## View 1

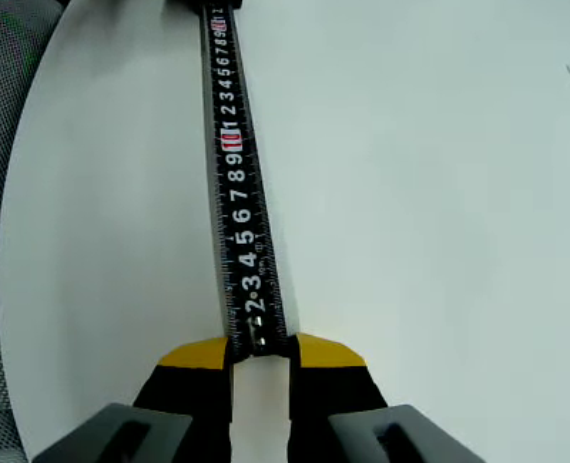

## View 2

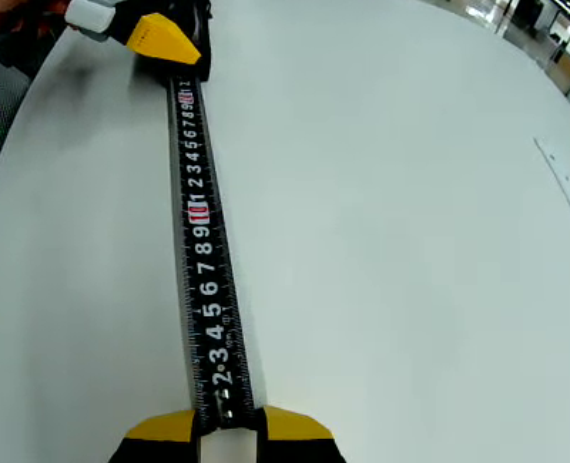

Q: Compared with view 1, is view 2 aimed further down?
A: no
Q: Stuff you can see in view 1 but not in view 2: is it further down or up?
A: down
